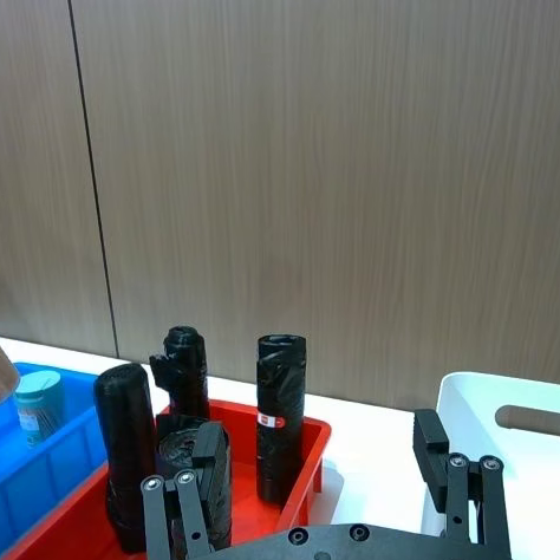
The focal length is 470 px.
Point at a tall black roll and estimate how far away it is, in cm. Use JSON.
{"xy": [280, 366], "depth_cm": 41.5}
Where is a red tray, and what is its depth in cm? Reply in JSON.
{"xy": [76, 534], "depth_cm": 36.5}
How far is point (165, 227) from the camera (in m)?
0.647
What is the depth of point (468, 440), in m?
0.487
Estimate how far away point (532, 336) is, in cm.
53.7
